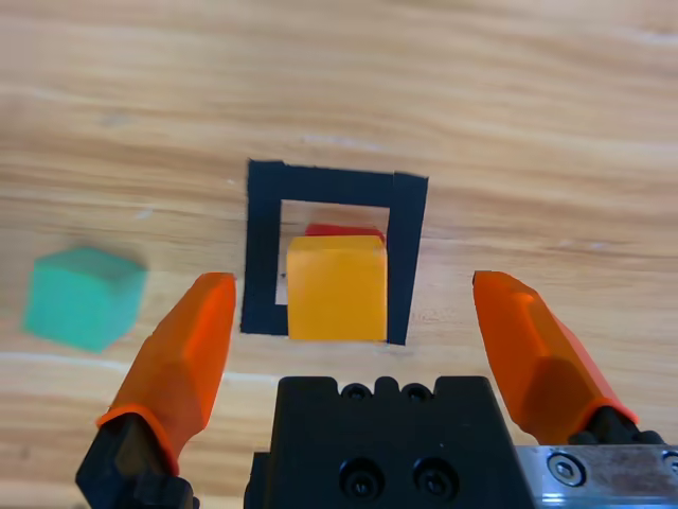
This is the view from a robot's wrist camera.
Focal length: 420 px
> Looking at this photo, is pixel x=32, y=125 or pixel x=177, y=380 farther from where the picture was taken?
A. pixel x=177, y=380
B. pixel x=32, y=125
B
> Can you see whether pixel x=106, y=174 or pixel x=314, y=314 is farther from the camera?
A. pixel x=106, y=174
B. pixel x=314, y=314
A
> how far away is pixel x=532, y=202 from the camera in this shot
A. 96 mm
B. 380 mm
C. 241 mm
D. 152 mm
C
